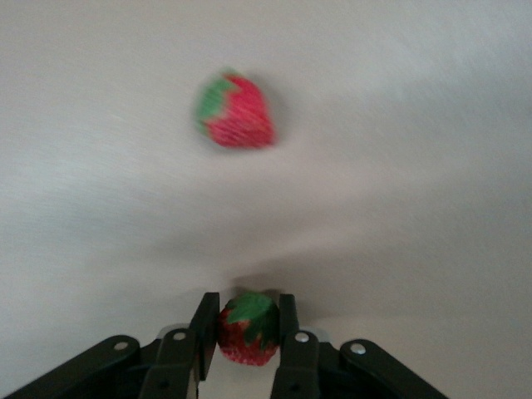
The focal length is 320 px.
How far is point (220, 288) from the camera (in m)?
0.167
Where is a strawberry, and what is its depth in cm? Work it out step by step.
Position in the image: (248, 320)
Edges: (248, 293), (248, 364)
Apparent span = 364 - 293 = 71 px
Actual span ≈ 3.0 cm
Depth = focal length × actual span / apparent span = 320 × 3.0 / 71 = 13.5 cm
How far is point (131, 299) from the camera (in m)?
0.174
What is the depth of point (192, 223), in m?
0.162
